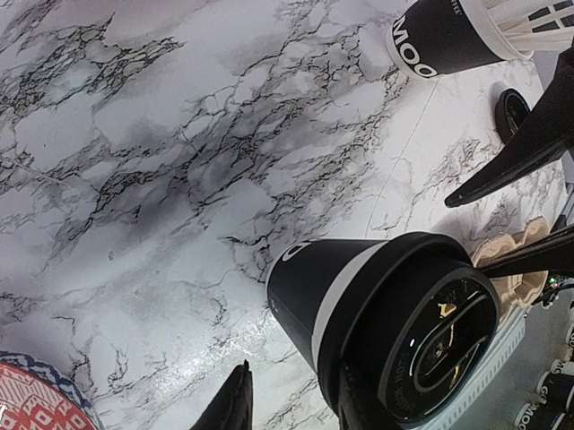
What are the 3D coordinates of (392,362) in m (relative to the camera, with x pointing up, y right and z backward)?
(-0.044, 0.031, -0.083)

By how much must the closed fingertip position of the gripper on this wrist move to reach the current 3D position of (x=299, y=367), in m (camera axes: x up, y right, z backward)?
(-0.059, 0.004, -0.121)

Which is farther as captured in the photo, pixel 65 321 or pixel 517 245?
pixel 517 245

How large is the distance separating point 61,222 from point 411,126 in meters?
0.276

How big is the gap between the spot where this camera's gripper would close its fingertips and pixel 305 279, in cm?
5.1

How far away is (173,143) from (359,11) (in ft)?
0.646

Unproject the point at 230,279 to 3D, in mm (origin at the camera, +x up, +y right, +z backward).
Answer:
(-37, -40, -191)

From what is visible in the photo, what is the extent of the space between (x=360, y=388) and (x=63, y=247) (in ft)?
0.584

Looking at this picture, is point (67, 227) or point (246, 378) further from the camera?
point (67, 227)

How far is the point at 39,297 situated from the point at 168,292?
89mm

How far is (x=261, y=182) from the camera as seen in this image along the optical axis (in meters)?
0.196

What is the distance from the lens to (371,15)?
0.738 feet

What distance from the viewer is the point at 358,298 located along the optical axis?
0.094 metres

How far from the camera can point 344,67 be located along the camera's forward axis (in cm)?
21.6

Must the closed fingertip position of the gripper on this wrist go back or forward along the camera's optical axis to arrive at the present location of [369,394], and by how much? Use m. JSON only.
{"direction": "back", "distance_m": 0.022}

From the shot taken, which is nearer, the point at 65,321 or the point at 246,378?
the point at 246,378

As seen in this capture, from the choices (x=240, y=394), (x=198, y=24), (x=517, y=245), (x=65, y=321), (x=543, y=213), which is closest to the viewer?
(x=240, y=394)

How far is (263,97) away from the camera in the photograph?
193 mm

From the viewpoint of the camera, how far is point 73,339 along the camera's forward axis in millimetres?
151

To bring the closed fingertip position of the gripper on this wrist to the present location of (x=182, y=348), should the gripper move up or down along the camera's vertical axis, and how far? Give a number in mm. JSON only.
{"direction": "down", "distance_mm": 31}

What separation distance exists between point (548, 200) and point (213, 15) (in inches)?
21.09

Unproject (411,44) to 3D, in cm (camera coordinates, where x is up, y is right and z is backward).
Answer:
(14.3, 9.6, -20.4)

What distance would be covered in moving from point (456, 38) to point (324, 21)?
10.4 centimetres

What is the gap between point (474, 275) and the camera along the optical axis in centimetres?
9.7

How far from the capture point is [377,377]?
0.271ft

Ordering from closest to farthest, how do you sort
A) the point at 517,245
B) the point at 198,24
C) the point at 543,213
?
the point at 198,24 < the point at 517,245 < the point at 543,213

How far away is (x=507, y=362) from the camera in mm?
360
